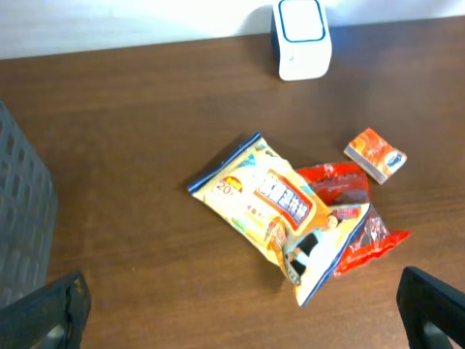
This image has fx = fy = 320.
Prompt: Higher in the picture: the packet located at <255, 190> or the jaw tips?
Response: The packet located at <255, 190> is higher in the picture.

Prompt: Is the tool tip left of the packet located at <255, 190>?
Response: Yep

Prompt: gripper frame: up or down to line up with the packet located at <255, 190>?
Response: It's down in the gripper's frame.

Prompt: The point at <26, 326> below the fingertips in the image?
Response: Yep.

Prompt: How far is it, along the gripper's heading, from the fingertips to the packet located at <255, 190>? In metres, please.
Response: 0.284 m more.

